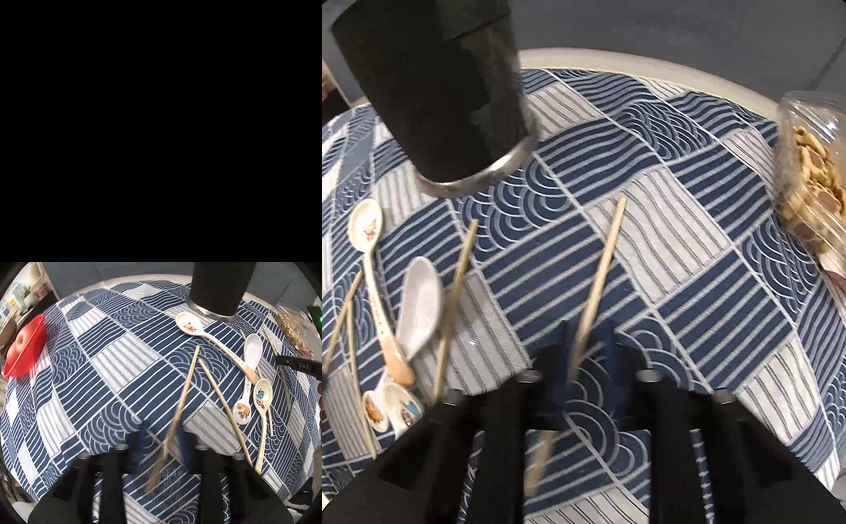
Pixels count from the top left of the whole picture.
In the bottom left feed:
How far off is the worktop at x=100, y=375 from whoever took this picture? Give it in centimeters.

approx. 14.7cm

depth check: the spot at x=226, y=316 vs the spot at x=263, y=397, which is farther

the spot at x=226, y=316

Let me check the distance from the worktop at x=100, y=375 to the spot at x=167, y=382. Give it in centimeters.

approx. 8.6cm

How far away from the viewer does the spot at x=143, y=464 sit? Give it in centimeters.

approx. 11.4cm

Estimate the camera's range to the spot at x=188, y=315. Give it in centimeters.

approx. 16.4cm

